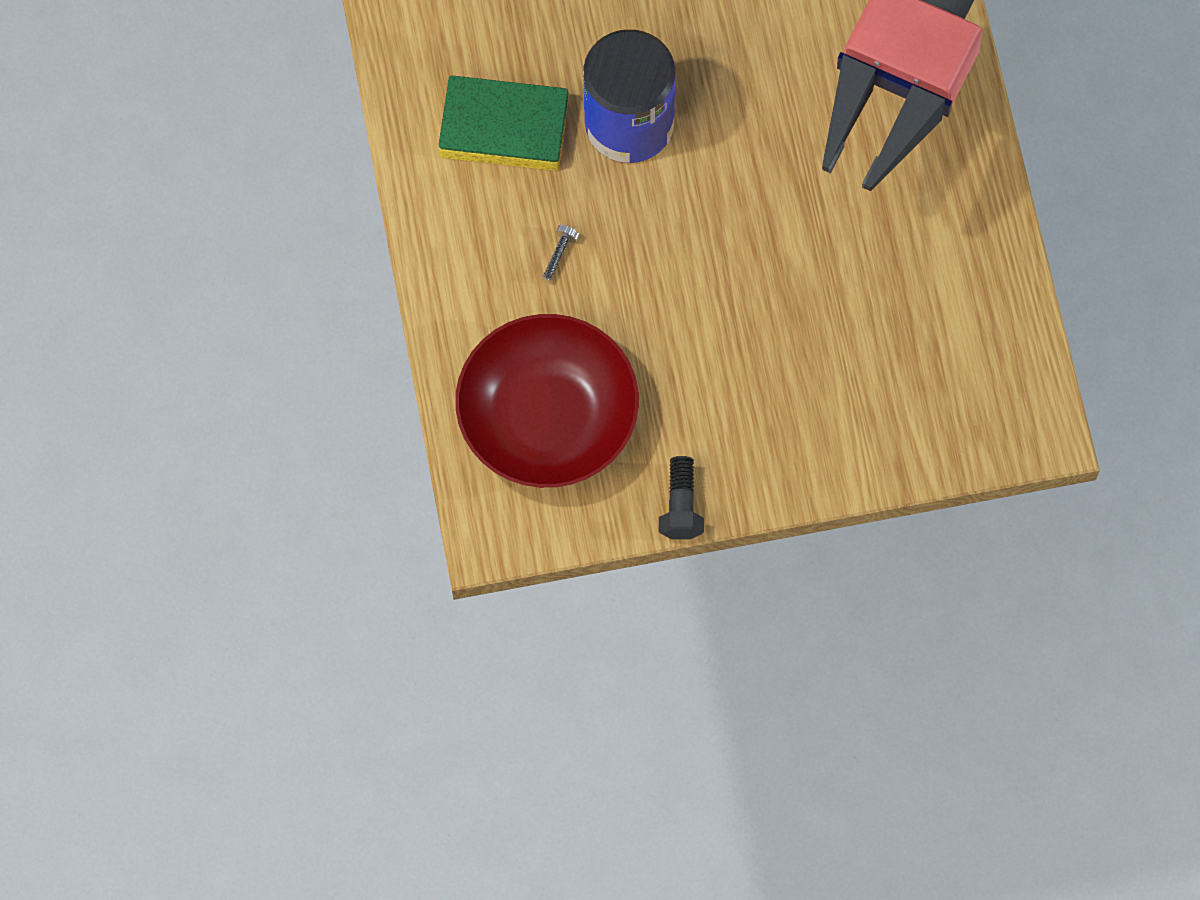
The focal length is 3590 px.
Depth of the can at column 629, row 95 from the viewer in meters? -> Approximately 2.86 m
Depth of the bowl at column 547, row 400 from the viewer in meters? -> Approximately 2.90 m
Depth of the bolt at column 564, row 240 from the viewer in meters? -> Approximately 2.93 m
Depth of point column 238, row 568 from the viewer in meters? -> Approximately 3.69 m
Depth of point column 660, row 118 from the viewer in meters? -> Approximately 2.90 m
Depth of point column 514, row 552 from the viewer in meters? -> Approximately 2.86 m
